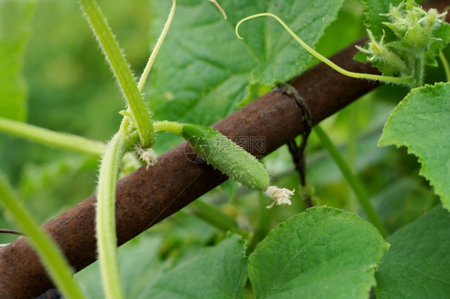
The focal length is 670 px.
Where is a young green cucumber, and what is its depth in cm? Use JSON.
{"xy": [227, 156], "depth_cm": 29.4}
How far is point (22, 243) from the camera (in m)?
0.283
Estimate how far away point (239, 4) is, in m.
0.412
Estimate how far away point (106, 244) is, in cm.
25.3
